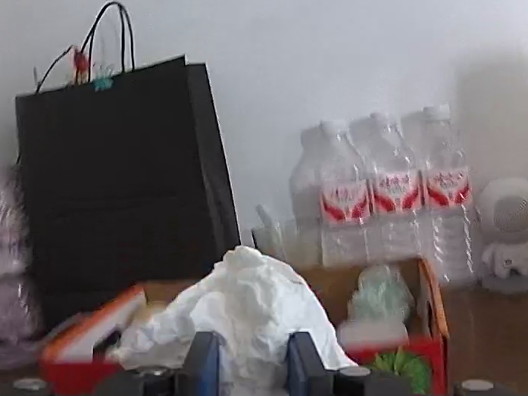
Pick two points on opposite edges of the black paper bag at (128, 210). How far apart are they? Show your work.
Real span ≈ 24.6 cm
Endpoints: (97, 83), (145, 280)
Apparent span = sqrt((145 - 97)^2 + (280 - 83)^2) = 203 px
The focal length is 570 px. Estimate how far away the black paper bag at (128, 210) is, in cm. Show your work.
Depth = focal length * real span / apparent span = 570 * 24.6 / 203 = 69.1 cm
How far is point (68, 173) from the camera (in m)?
0.675
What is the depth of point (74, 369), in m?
0.430
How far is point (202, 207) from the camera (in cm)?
64.2
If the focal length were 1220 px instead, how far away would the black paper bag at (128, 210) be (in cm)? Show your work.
Depth = focal length * real span / apparent span = 1220 * 24.6 / 203 = 147.8 cm
